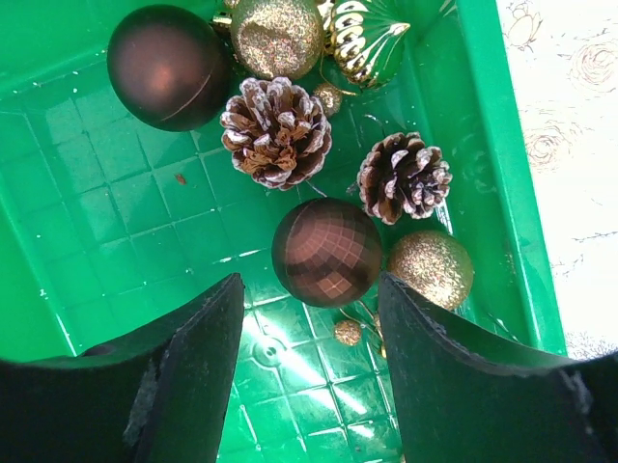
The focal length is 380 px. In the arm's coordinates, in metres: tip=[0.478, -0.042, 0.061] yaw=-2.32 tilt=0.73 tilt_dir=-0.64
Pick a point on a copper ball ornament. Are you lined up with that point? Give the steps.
Copper ball ornament: at (326, 246)
Spot straight below the gripper: (308, 284)
Error right in the picture ≈ 0.008 m
Error up in the picture ≈ 0.015 m
Picture right, in the arm's axes = (cos(yaw), sin(yaw)) = (cos(-2.32), sin(-2.32)) = (-0.681, -0.732)
Picture up, in the arm's axes = (-sin(yaw), cos(yaw)) = (0.732, -0.681)
Move = error right × picture right + error up × picture up = 0.008 × (-0.681, -0.732) + 0.015 × (0.732, -0.681) = (0.006, -0.016) m
Goal = tip + move = (0.478, -0.042) + (0.006, -0.016) = (0.484, -0.058) m
Distance to move = √(0.006² + (-0.016)²) = 0.017 m
Lined up (within 0.02 m)? 0.017 < 0.02, so yes
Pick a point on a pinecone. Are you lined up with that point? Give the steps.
Pinecone: at (277, 139)
Spot straight below the gripper: (308, 284)
Error right in the picture ≈ -0.011 m
Error up in the picture ≈ 0.056 m
Picture right, in the arm's axes = (cos(yaw), sin(yaw)) = (cos(-2.32), sin(-2.32)) = (-0.681, -0.732)
Picture up, in the arm's axes = (-sin(yaw), cos(yaw)) = (0.732, -0.681)
Move = error right × picture right + error up × picture up = -0.011 × (-0.681, -0.732) + 0.056 × (0.732, -0.681) = (0.048, -0.030) m
Goal = tip + move = (0.478, -0.042) + (0.048, -0.030) = (0.526, -0.072) m
Distance to move = √(0.048² + (-0.030)²) = 0.057 m
Lined up (within 0.02 m)? 0.057 ≥ 0.02, so no
